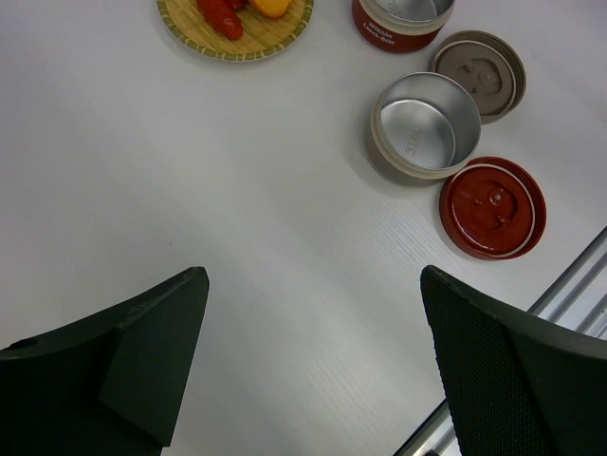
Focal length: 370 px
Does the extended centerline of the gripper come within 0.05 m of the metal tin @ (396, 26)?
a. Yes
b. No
b
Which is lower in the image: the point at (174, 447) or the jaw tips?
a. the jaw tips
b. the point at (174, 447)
b
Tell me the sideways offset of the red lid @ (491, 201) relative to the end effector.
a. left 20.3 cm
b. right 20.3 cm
b
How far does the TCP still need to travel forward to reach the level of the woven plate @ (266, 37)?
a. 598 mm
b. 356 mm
b
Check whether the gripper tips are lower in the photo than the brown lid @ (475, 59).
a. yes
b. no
a
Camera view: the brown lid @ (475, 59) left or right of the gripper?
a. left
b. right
b
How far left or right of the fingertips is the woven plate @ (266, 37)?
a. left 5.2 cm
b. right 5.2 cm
a
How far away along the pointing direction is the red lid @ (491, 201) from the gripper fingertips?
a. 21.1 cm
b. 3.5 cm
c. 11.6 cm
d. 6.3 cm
a
